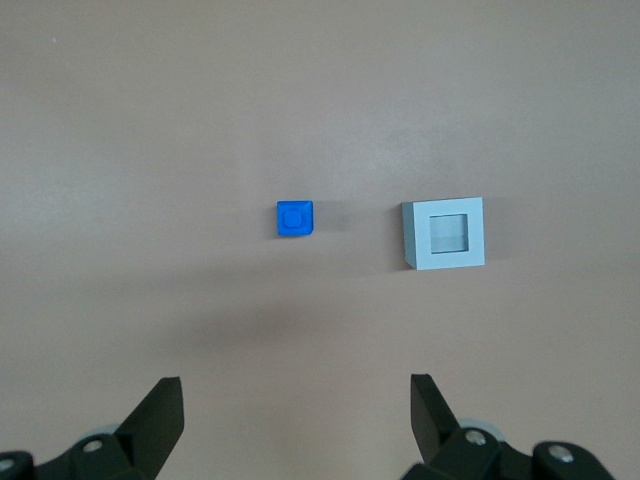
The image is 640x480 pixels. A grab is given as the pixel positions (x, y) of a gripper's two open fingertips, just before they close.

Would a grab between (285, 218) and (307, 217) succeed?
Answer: No

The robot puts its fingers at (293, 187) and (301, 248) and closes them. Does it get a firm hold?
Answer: Yes

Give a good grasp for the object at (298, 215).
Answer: [[272, 217], [320, 217]]

